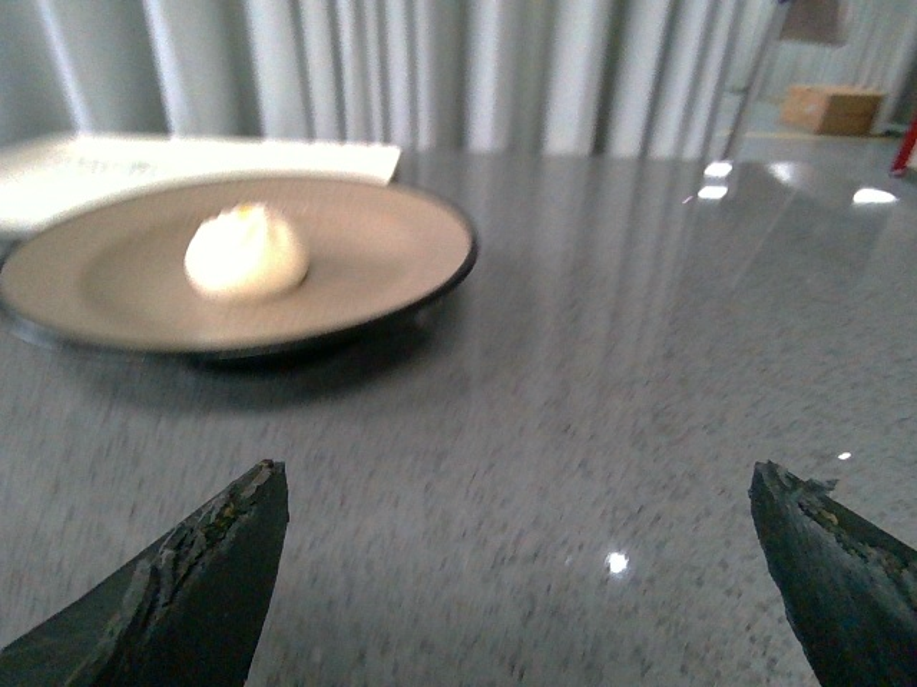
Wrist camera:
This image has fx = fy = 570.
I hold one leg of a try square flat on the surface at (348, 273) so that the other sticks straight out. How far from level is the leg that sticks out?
86°.

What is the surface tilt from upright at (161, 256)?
63°.

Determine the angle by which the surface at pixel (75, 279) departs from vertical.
54°.

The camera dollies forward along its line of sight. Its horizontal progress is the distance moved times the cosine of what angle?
31°.

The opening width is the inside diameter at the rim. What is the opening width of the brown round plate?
20.1 cm.

